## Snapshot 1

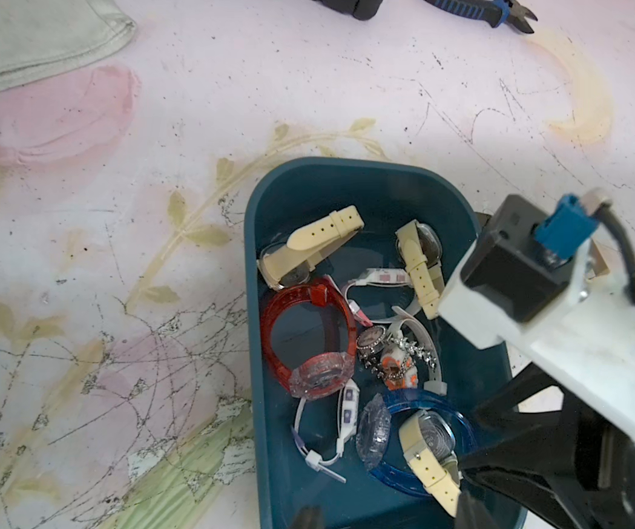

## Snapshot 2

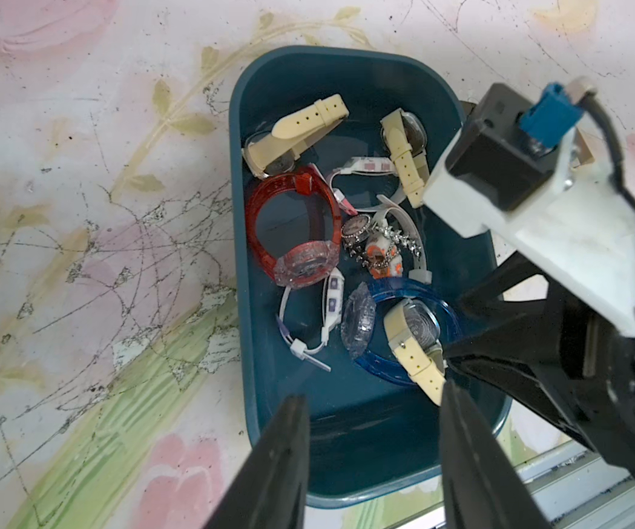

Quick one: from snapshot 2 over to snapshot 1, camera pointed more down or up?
up
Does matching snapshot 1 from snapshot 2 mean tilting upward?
yes
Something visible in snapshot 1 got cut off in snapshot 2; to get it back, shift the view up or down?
up
